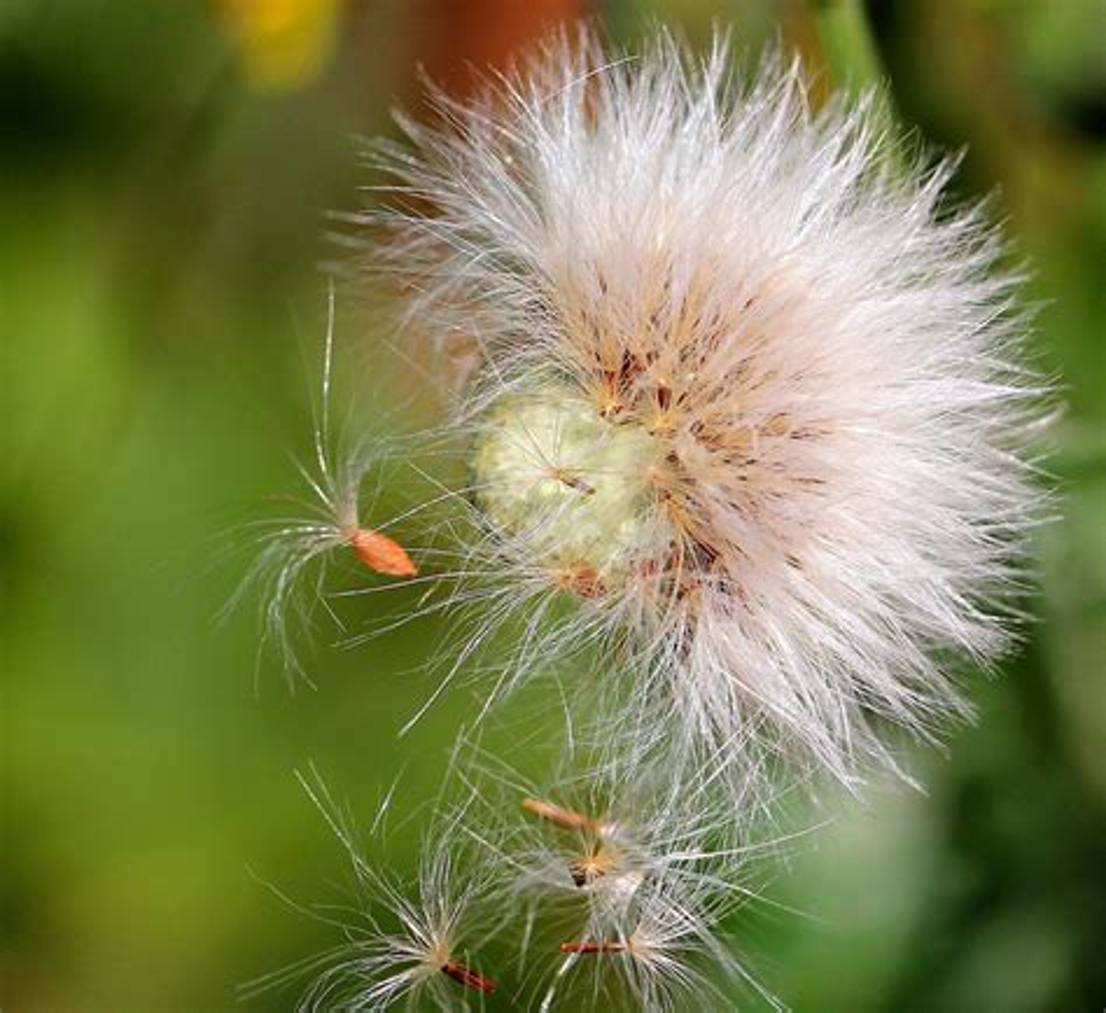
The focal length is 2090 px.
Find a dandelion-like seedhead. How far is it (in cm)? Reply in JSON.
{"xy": [726, 393], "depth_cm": 6.8}
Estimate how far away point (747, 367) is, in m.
0.07
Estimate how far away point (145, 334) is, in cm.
9.5
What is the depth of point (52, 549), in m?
0.09
